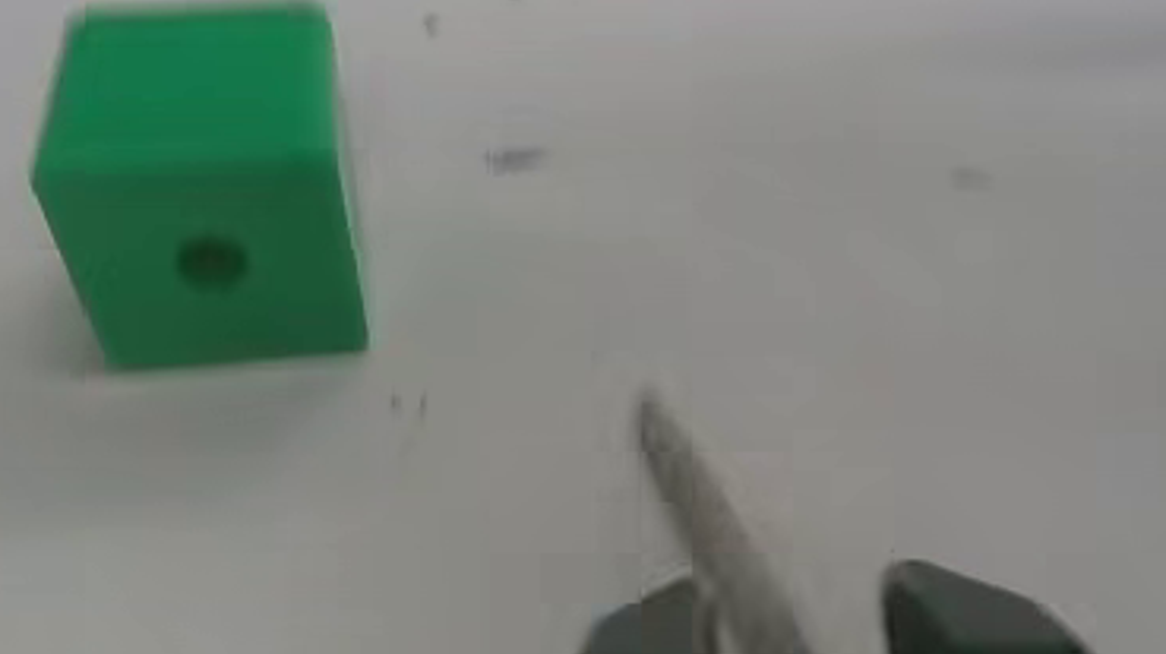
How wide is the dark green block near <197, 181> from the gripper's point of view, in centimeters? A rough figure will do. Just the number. 3
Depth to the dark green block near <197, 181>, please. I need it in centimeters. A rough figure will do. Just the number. 12
